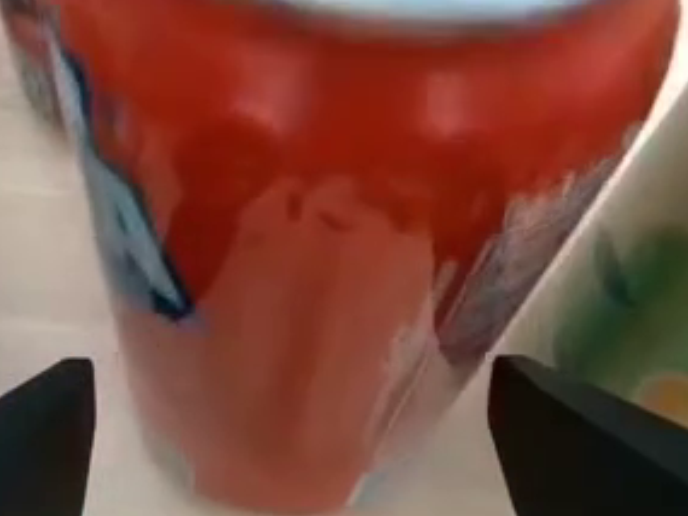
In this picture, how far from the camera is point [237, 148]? 63 mm
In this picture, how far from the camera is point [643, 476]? 78 mm
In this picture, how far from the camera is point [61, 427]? 86 mm
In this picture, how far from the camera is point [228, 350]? 92 mm
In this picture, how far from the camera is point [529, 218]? 75 mm
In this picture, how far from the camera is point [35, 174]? 197 mm
